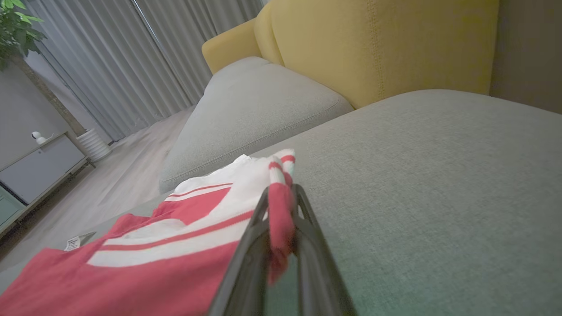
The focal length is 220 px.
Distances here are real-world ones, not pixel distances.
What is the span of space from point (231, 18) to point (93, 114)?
2484 millimetres

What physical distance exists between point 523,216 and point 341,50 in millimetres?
501

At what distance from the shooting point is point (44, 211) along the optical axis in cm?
193.5

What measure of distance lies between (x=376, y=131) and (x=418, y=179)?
0.361 ft

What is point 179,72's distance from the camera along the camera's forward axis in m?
3.307

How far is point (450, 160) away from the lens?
0.207 metres

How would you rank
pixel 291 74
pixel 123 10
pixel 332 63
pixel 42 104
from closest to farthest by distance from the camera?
pixel 332 63 < pixel 291 74 < pixel 42 104 < pixel 123 10

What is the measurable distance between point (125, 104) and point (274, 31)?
3052 mm

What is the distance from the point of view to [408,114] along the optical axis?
1.016 ft

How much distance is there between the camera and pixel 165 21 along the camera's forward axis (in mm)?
3021

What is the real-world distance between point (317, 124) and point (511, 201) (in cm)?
41.0

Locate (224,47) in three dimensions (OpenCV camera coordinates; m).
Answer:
(-0.617, -1.200, 2.502)

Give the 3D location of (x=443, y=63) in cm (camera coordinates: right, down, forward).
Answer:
(33.3, -19.5, 46.0)

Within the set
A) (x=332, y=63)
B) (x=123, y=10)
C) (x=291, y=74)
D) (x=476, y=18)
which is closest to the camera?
(x=476, y=18)

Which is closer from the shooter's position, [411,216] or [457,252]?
[457,252]

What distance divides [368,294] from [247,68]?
1583 millimetres

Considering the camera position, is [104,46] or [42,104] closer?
[42,104]

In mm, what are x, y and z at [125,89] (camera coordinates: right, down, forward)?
(-2273, -1006, 3271)

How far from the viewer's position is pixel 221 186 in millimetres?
280

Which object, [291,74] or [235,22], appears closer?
[291,74]

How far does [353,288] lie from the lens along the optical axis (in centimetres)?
14.1

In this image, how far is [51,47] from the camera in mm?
2883

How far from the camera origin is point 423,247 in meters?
0.147
